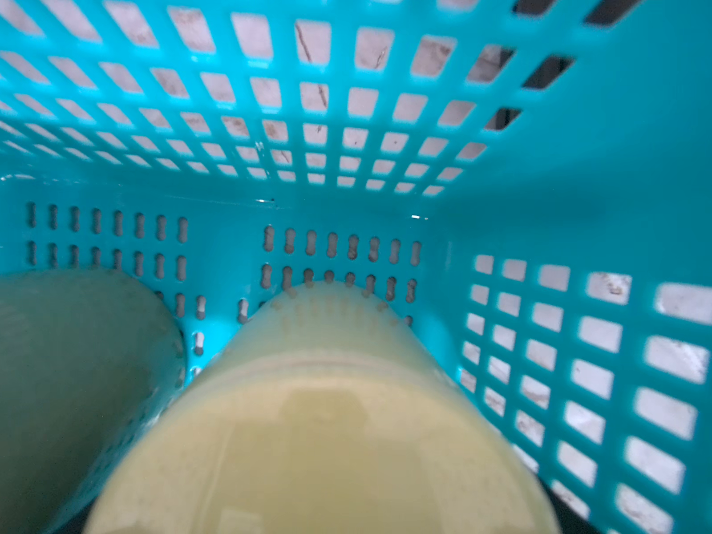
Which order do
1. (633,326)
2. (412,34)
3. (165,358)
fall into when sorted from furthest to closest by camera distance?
(165,358), (633,326), (412,34)

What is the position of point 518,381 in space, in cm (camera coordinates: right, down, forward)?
(4.8, 3.2, 9.6)

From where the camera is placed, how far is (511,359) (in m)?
0.099

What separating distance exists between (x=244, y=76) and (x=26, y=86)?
0.182 ft

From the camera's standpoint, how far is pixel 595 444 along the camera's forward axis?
2.97 inches

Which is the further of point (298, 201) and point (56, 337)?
point (298, 201)

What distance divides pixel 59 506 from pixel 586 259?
0.137 m

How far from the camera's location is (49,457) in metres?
0.060

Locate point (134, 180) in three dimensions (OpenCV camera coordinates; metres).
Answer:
(-0.084, -0.031, 0.106)

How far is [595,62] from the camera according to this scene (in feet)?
0.179

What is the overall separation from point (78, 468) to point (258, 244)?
0.079 m

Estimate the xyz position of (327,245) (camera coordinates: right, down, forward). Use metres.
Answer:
(-0.012, -0.008, 0.120)

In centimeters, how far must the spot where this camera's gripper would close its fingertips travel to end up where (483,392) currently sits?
5.5

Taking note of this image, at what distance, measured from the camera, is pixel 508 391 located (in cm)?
9.8

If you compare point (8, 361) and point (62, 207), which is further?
point (62, 207)

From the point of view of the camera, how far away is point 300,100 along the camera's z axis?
0.063 m

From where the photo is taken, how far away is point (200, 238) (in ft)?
0.375

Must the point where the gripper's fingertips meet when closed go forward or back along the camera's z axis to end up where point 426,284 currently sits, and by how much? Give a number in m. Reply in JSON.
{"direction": "forward", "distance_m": 0.033}

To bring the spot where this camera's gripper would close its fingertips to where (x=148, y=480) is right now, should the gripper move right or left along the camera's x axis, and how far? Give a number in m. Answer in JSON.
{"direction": "left", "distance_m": 0.022}

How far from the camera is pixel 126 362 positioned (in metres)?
0.085

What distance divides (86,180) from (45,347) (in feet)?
0.237

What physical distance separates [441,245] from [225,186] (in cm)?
8.7

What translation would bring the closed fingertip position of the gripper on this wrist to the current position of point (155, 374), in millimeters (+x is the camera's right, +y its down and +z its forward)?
(-60, -16, 2)

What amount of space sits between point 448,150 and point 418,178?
0.019 meters

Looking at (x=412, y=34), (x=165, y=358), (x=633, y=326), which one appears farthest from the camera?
(x=165, y=358)

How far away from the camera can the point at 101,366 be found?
0.250ft
